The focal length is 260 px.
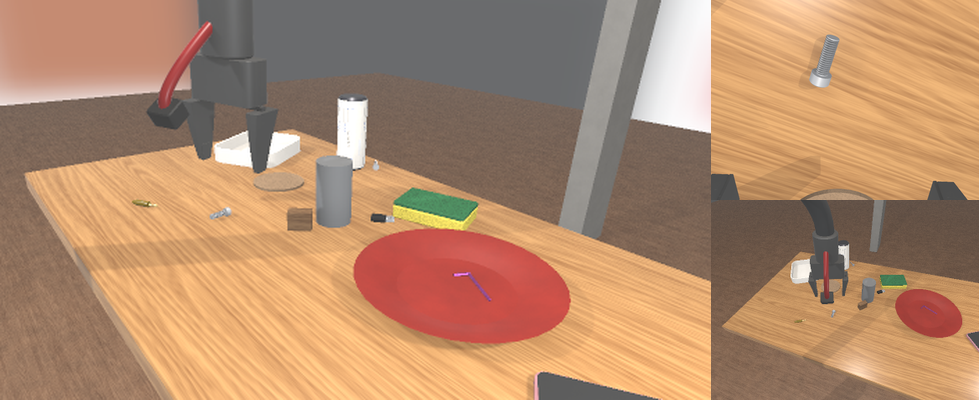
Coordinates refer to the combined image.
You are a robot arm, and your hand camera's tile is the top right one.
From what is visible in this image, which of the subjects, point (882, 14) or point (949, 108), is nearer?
point (882, 14)

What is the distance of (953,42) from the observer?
157 millimetres

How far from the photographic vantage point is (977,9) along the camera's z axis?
0.484ft

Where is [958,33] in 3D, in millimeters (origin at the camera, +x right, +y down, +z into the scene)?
(66, -39, 154)

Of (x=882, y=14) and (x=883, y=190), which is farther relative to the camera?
(x=883, y=190)

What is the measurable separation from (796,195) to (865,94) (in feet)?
0.367

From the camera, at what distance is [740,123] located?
0.183m

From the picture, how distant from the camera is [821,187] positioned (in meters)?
0.220

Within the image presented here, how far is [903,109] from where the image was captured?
18.1cm

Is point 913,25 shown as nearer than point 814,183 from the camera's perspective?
Yes

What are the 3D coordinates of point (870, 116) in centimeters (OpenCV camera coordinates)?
(1.8, 1.2, 18.3)

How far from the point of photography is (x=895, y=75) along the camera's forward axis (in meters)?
0.167

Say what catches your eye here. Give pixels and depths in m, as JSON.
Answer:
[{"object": "bolt", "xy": [824, 62], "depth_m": 0.151}]

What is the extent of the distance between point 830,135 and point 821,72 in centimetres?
5.6

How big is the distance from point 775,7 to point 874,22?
2.16 inches

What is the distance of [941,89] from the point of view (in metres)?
0.174

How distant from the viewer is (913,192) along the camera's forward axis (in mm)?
226

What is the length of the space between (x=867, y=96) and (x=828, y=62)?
0.039 meters
